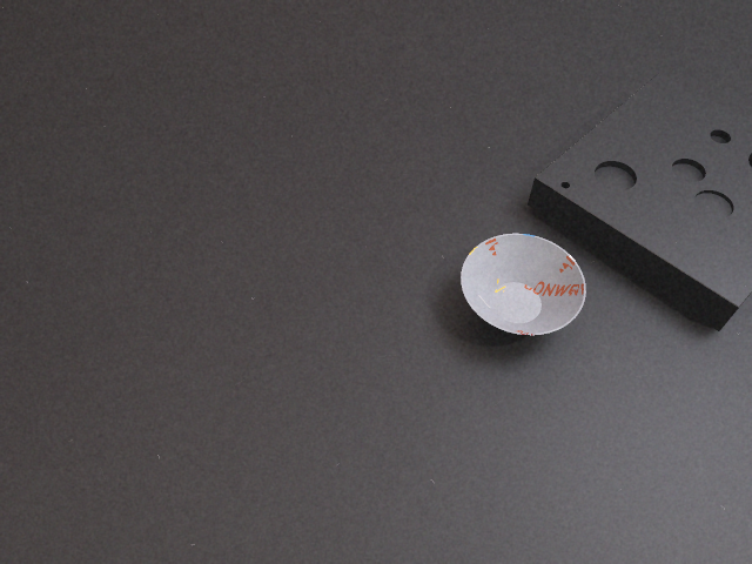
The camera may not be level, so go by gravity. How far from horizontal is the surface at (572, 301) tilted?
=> 49°
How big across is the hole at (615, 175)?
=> 3 cm
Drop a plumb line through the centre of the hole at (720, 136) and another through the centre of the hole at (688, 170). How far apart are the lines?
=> 5 cm
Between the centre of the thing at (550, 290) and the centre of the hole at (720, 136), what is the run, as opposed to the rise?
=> 23 cm
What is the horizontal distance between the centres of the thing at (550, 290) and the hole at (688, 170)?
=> 18 cm
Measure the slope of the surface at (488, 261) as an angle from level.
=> 48°
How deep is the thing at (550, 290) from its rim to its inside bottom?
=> 3 cm
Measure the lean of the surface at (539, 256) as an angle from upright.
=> 42°
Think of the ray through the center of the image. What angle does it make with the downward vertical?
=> 35°
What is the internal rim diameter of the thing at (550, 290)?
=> 8 cm
